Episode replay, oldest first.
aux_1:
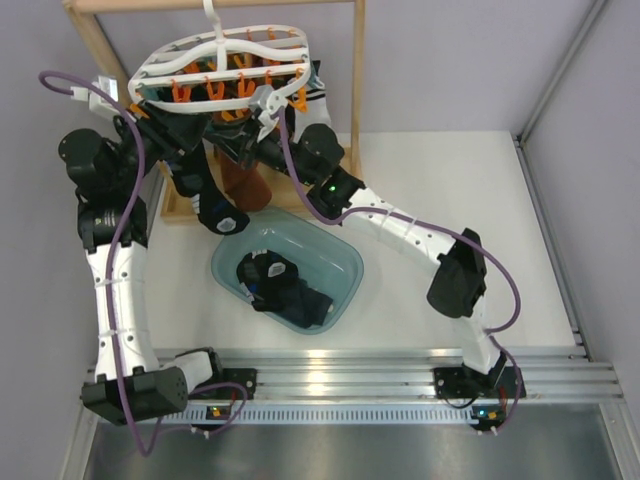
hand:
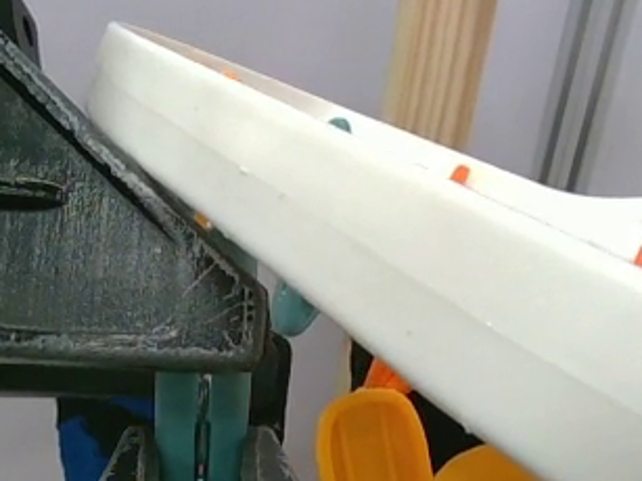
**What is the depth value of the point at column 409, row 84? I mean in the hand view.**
About 16.4 inches

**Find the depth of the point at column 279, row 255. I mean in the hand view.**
About 3.9 inches

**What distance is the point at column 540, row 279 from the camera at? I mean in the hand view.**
About 3.0 inches

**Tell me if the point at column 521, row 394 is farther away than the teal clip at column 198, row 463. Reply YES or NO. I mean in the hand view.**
NO

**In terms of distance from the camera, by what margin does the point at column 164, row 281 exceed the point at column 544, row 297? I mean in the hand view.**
About 1.5 inches

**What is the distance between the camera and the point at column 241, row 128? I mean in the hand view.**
About 4.2 inches

